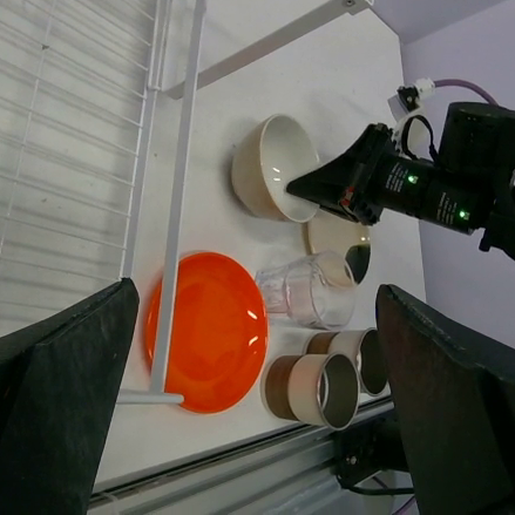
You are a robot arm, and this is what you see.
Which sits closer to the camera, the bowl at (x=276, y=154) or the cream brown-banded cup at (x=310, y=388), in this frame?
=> Pretty sure it's the cream brown-banded cup.
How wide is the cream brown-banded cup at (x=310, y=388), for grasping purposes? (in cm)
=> Somewhere near 6.8 centimetres.
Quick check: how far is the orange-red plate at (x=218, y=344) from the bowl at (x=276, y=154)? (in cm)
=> 22.6 centimetres
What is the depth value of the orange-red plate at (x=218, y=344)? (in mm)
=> It's roughly 457 millimetres from the lens.
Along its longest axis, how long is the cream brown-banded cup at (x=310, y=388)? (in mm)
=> About 103 millimetres, I think.
